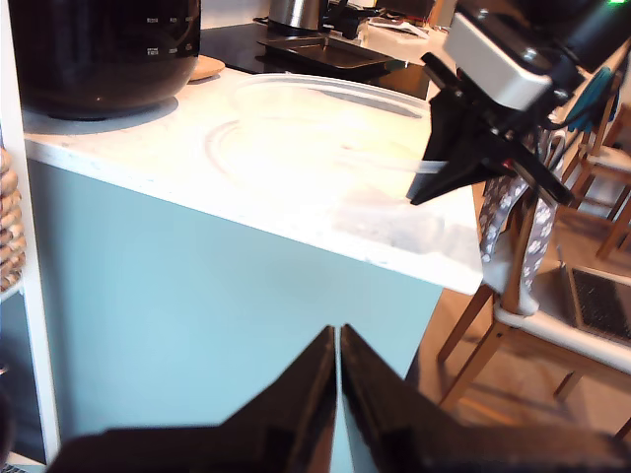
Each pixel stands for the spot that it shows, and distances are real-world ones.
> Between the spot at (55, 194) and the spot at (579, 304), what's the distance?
Roughly 1.156 m
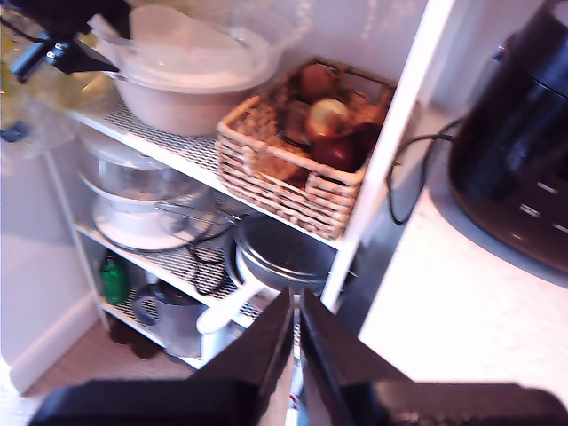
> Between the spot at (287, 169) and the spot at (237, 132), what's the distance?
Roughly 0.088 m
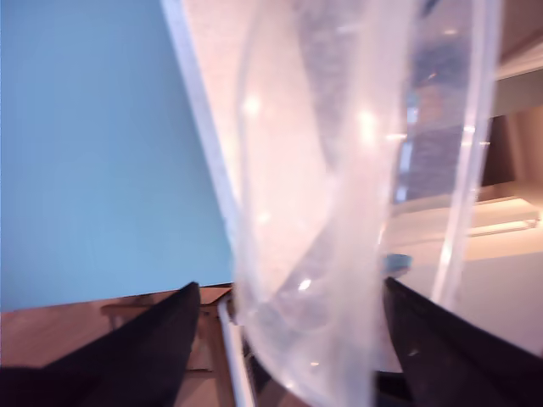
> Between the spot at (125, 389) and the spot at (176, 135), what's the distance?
Roughly 0.314 m
